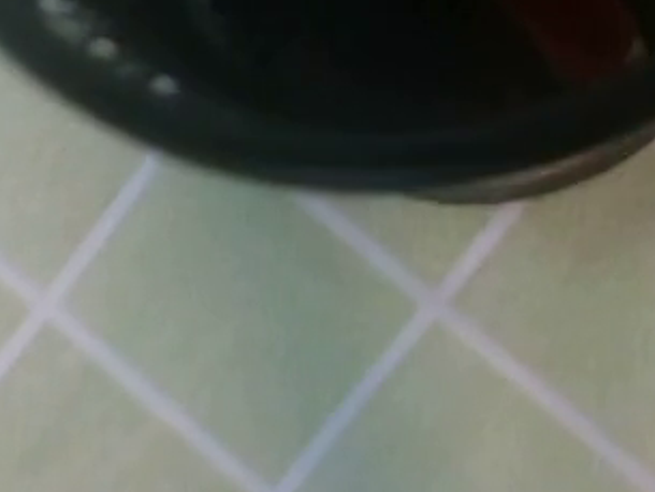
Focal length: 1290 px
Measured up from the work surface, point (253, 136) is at 101mm.
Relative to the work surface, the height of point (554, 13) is 29mm.
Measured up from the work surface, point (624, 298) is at 0mm.
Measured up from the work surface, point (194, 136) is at 101mm.
